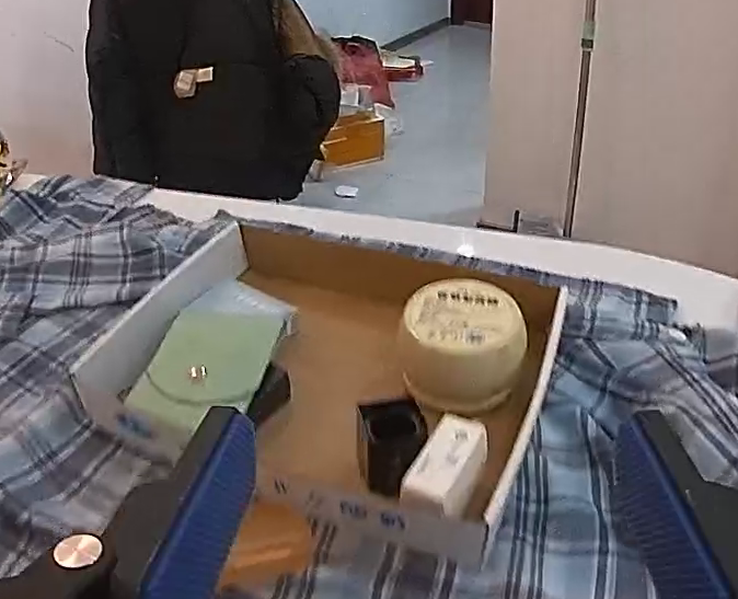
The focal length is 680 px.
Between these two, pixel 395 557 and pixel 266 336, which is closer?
pixel 395 557

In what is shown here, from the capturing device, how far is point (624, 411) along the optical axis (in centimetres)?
36.3

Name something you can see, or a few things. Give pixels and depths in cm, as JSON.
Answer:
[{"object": "round cream tin", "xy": [462, 346], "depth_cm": 35.5}, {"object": "black jacket", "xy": [203, 94], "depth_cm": 149.7}, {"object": "shallow cardboard box", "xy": [323, 513], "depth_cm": 31.5}, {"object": "green pouch", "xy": [203, 368], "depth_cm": 37.7}, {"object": "white packet", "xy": [446, 463], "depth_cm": 29.3}, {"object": "tan block", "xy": [268, 538], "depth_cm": 28.2}]

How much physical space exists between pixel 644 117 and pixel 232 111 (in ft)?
3.27

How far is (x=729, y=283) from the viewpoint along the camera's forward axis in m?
0.48

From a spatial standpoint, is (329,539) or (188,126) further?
(188,126)

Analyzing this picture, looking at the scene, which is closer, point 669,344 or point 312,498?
point 312,498

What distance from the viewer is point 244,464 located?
0.11 metres

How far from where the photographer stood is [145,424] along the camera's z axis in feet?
1.11

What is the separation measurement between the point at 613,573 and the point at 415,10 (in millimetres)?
4106

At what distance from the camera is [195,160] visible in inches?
61.70

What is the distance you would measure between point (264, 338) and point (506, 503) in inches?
6.82

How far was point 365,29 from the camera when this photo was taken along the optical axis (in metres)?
3.47

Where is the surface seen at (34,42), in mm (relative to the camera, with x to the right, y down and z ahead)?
(-1048, -761, 1781)

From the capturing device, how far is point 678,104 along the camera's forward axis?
1.45 meters

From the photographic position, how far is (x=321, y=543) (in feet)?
1.02

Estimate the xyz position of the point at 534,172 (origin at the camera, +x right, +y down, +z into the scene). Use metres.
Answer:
(0.443, -0.338, 1.744)

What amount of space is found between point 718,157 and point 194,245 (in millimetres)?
1389
